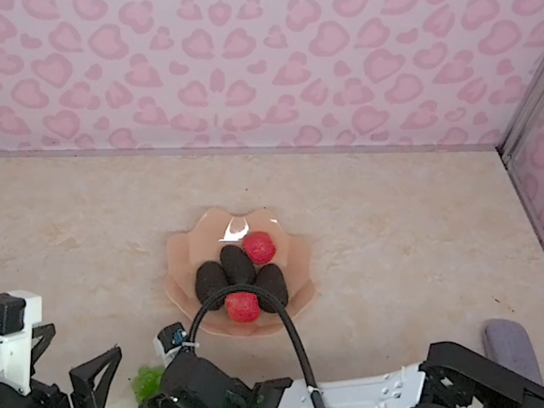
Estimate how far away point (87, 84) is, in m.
1.145
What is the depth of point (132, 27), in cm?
105.6
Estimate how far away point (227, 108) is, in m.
1.190
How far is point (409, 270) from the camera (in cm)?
105.5
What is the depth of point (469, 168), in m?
1.212
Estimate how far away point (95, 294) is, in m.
1.025
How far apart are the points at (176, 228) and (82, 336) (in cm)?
26.1
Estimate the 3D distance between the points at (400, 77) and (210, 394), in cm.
74.2
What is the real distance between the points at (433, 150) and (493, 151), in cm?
12.7
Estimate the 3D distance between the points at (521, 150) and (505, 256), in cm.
28.6
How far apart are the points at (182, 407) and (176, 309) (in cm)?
25.4
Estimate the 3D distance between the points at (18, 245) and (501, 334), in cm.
81.4
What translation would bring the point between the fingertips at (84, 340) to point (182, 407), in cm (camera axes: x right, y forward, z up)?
10.7, 3.6, -8.5
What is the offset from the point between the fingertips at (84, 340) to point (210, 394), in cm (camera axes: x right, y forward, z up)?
13.8, 1.3, -6.3
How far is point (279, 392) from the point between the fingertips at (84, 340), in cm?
21.9
